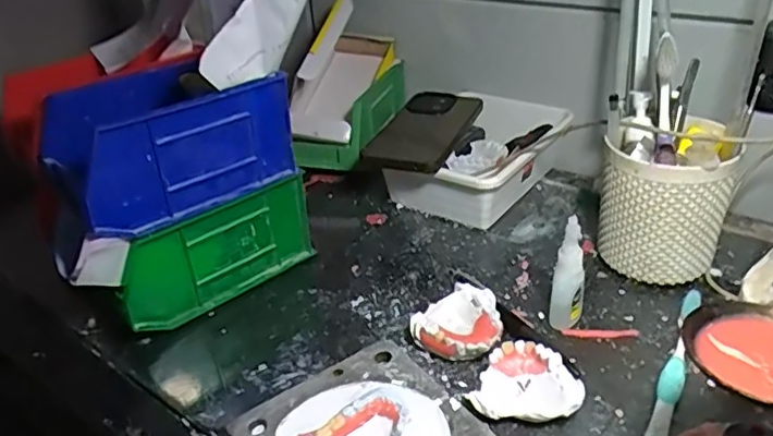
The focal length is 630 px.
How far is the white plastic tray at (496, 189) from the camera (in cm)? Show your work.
Edges: (390, 196), (572, 114)
Real size ≈ 20.5 cm
Size in pixels = √((572 - 390)² + (196 - 114)²) = 200 px
Distance from the camera = focal length · real size / size in pixels = 630 · 20.5 / 200 = 64.6 cm
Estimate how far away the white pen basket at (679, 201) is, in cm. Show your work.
Edges: (604, 261), (743, 150)
Real size ≈ 14.2 cm
Size in pixels = √((743 - 604)² + (261 - 150)²) = 178 px
Distance from the camera = focal length · real size / size in pixels = 630 · 14.2 / 178 = 50.3 cm
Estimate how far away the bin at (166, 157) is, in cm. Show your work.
Edges: (40, 160), (288, 98)
Real size ≈ 19.5 cm
Size in pixels = √((288 - 40)² + (160 - 98)²) = 256 px
Distance from the camera = focal length · real size / size in pixels = 630 · 19.5 / 256 = 48.0 cm
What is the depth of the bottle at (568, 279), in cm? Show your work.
Edges: (575, 214), (561, 330)
Real size ≈ 8.5 cm
Size in pixels = √((575 - 561)² + (330 - 214)²) = 117 px
Distance from the camera = focal length · real size / size in pixels = 630 · 8.5 / 117 = 45.8 cm
